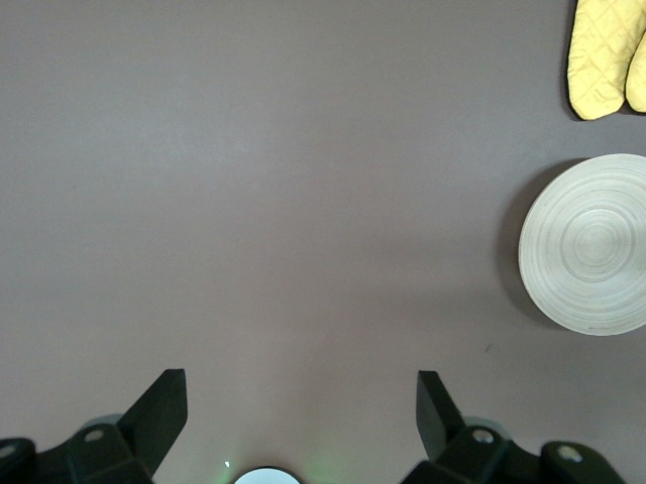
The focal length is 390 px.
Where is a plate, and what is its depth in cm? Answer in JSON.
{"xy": [581, 247], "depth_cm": 64.6}
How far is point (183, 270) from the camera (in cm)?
65.5
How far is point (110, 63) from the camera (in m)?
0.602
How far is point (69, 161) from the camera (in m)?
0.622
